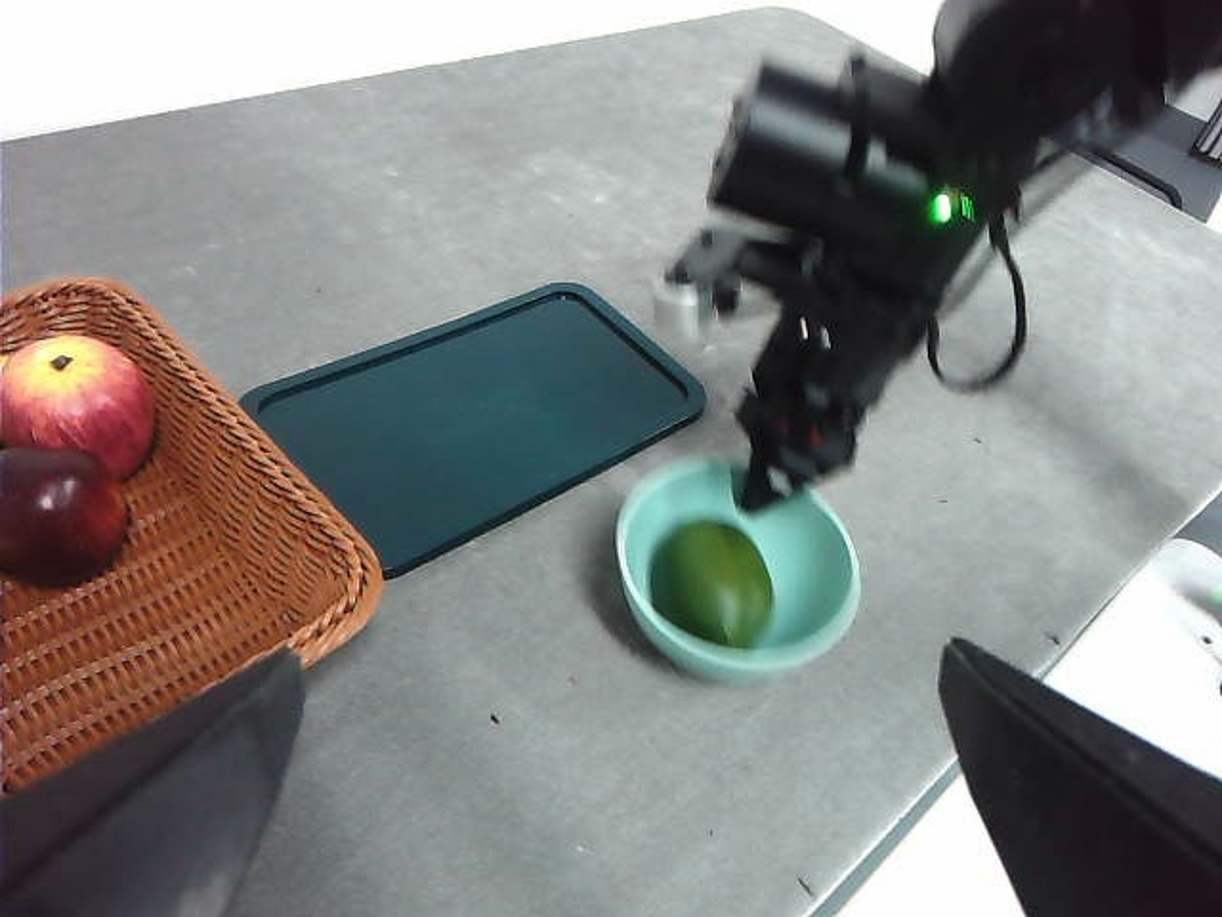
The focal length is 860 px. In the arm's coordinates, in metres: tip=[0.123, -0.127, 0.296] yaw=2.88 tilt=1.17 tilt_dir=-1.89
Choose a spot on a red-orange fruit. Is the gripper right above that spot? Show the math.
Red-orange fruit: pixel (75, 392)
Going straight down, the gripper lands: below the picture
Error right in the picture ≈ -0.242 m
Error up in the picture ≈ 0.259 m
Picture right, in the arm's axes = (cos(yaw), sin(yaw)) = (cos(2.88), sin(2.88)) = (-0.966, 0.259)
Picture up, in the arm's axes = (-sin(yaw), cos(yaw)) = (-0.259, -0.966)
Move = error right * picture right + error up * picture up = -0.242 * (-0.966, 0.259) + 0.259 * (-0.259, -0.966) = (0.167, -0.313) m
New position = tip + move = (0.123, -0.127) + (0.167, -0.313) = (0.290, -0.440) m
Distance to move = sqrt(0.167^2 + (-0.313)^2) = 0.355 m
Lined up (within 0.02 m)? 0.355 >= 0.02, so no
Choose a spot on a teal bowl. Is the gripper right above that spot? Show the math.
Teal bowl: pixel (825, 575)
Going straight down, the gripper lands: below the picture
Error right in the picture ≈ 0.133 m
Error up in the picture ≈ 0.216 m
Picture right, in the arm's axes = (cos(yaw), sin(yaw)) = (cos(2.88), sin(2.88)) = (-0.966, 0.259)
Picture up, in the arm's axes = (-sin(yaw), cos(yaw)) = (-0.259, -0.966)
Move = error right * picture right + error up * picture up = 0.133 * (-0.966, 0.259) + 0.216 * (-0.259, -0.966) = (-0.184, -0.174) m
New position = tip + move = (0.123, -0.127) + (-0.184, -0.174) = (-0.061, -0.301) m
Distance to move = sqrt((-0.184)^2 + (-0.174)^2) = 0.253 m
Lined up (within 0.02 m)? 0.253 >= 0.02, so no
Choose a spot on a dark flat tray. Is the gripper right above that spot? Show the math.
Dark flat tray: pixel (480, 409)
Going straight down, the gripper lands: below the picture
Error right in the picture ≈ -0.061 m
Error up in the picture ≈ 0.355 m
Picture right, in the arm's axes = (cos(yaw), sin(yaw)) = (cos(2.88), sin(2.88)) = (-0.966, 0.259)
Picture up, in the arm's axes = (-sin(yaw), cos(yaw)) = (-0.259, -0.966)
Move = error right * picture right + error up * picture up = -0.061 * (-0.966, 0.259) + 0.355 * (-0.259, -0.966) = (-0.033, -0.359) m
New position = tip + move = (0.123, -0.127) + (-0.033, -0.359) = (0.090, -0.486) m
Distance to move = sqrt((-0.033)^2 + (-0.359)^2) = 0.361 m
Lined up (within 0.02 m)? 0.361 >= 0.02, so no
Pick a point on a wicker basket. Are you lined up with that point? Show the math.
Wicker basket: pixel (174, 595)
Going straight down, the gripper lands: below the picture
Error right in the picture ≈ -0.189 m
Error up in the picture ≈ 0.196 m
Picture right, in the arm's axes = (cos(yaw), sin(yaw)) = (cos(2.88), sin(2.88)) = (-0.966, 0.259)
Picture up, in the arm's axes = (-sin(yaw), cos(yaw)) = (-0.259, -0.966)
Move = error right * picture right + error up * picture up = -0.189 * (-0.966, 0.259) + 0.196 * (-0.259, -0.966) = (0.132, -0.238) m
New position = tip + move = (0.123, -0.127) + (0.132, -0.238) = (0.255, -0.365) m
Distance to move = sqrt(0.132^2 + (-0.238)^2) = 0.272 m
Lined up (within 0.02 m)? 0.272 >= 0.02, so no
